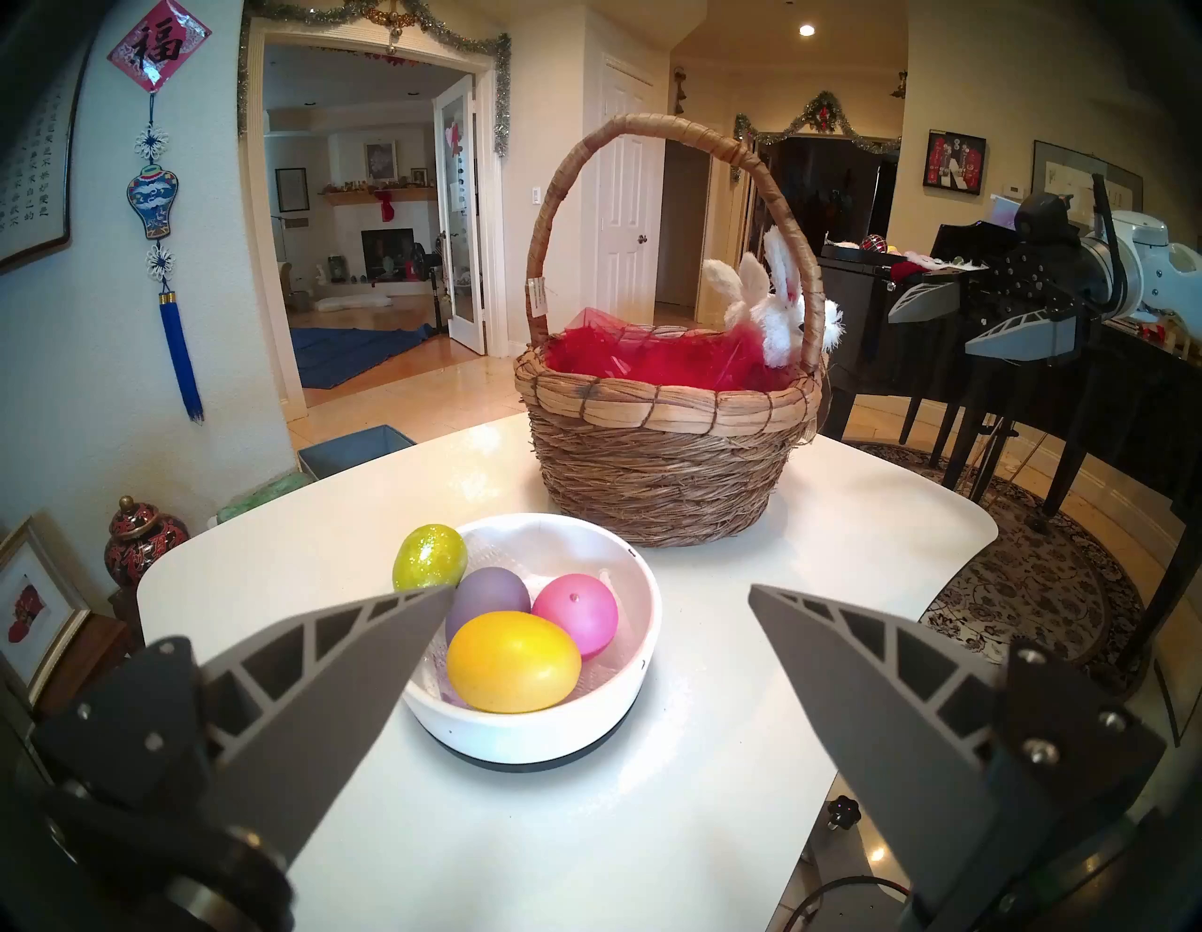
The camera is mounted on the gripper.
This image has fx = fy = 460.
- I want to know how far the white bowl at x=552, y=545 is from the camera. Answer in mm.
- 282 mm
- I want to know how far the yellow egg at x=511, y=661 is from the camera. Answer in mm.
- 169 mm
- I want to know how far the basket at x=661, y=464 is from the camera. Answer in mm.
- 293 mm
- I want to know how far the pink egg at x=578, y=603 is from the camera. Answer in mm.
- 203 mm
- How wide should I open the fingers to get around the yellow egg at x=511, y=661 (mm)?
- 38 mm
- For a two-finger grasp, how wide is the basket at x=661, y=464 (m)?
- 0.230 m
